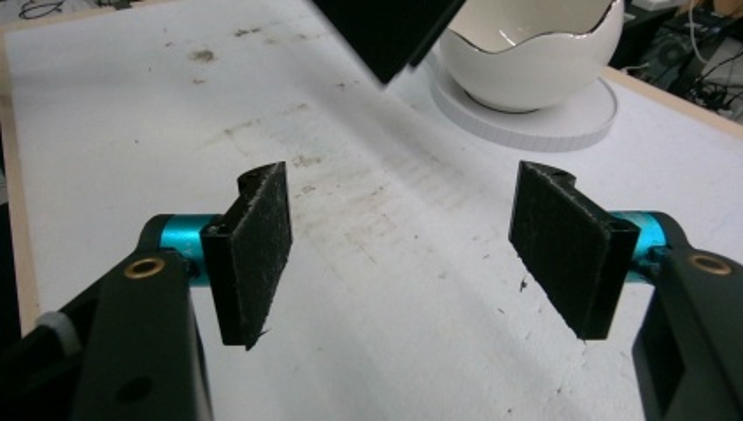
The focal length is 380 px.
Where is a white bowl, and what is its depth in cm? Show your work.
Pixel: (528, 48)
Edge pixels: (442, 56), (610, 56)
Span in pixels = 610 − 442 = 168 px
True span ≈ 12.1 cm
Distance from the camera = focal length × true span / span in pixels = 380 × 12.1 / 168 = 27.4 cm
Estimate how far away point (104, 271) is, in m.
0.216
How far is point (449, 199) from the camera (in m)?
0.266
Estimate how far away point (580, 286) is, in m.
0.081
